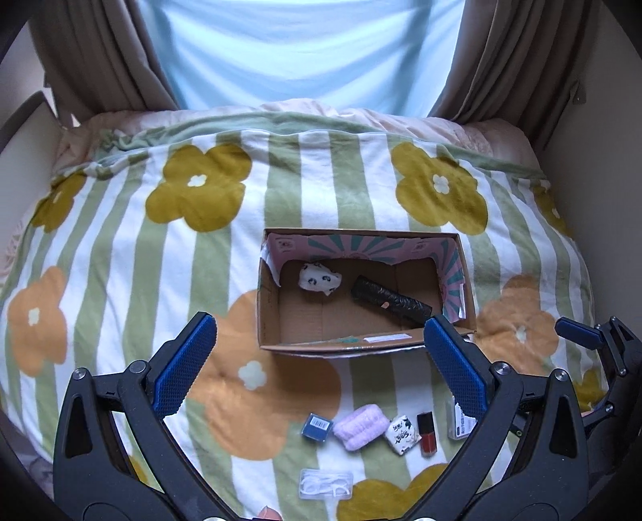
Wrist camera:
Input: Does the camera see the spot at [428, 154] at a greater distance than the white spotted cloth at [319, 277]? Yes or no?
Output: Yes.
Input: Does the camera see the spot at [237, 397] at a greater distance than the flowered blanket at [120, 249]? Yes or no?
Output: No.
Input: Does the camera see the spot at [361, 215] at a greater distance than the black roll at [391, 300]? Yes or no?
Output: Yes.
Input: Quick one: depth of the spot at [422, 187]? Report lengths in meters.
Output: 0.546 m.
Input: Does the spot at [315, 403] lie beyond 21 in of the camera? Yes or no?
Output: No.
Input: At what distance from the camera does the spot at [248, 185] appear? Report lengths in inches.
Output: 20.6 in.
